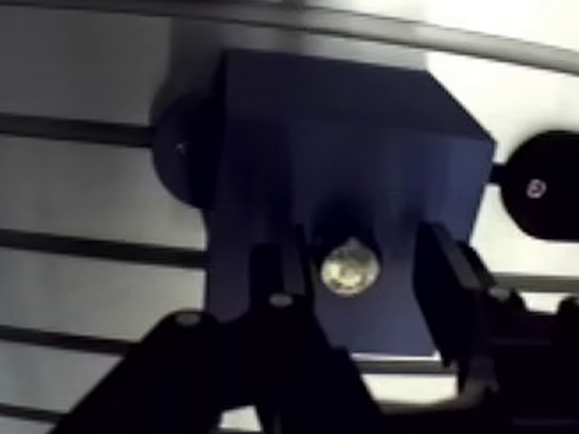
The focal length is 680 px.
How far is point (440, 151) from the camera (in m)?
0.175
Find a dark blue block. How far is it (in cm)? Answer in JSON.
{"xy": [356, 149], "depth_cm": 17.5}
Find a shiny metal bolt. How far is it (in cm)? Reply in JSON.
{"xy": [351, 268], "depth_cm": 18.0}
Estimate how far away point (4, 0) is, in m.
0.229
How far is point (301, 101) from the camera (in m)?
0.186
